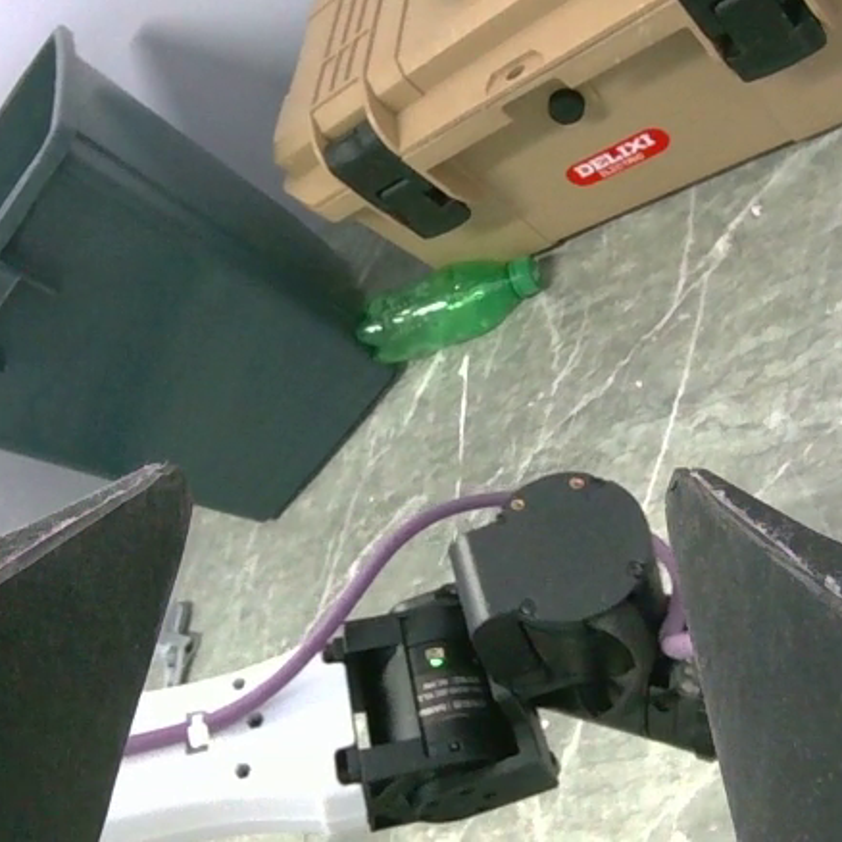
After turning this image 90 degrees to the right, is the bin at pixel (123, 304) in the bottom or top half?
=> top
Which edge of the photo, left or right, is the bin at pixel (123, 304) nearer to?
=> left
